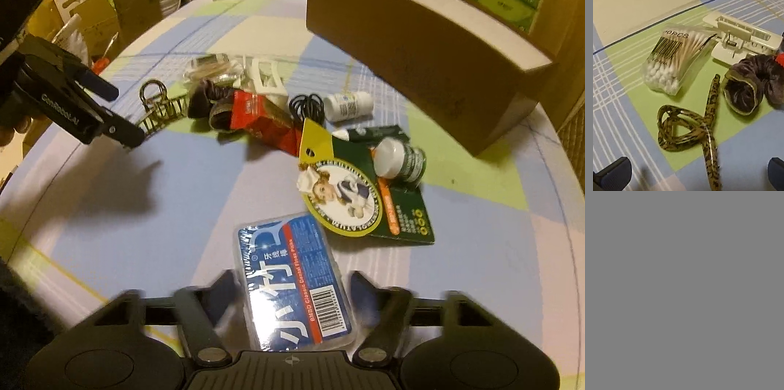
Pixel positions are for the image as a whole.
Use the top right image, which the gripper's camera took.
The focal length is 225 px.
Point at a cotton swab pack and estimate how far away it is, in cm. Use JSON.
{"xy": [673, 58], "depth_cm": 20.3}
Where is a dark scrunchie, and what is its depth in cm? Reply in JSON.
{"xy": [755, 88], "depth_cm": 17.1}
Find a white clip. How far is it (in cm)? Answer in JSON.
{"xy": [741, 41], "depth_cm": 21.2}
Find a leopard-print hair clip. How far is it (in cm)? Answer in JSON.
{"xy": [701, 131], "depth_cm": 17.3}
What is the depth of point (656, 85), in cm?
21.0
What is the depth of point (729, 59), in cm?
22.8
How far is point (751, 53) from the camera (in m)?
0.218
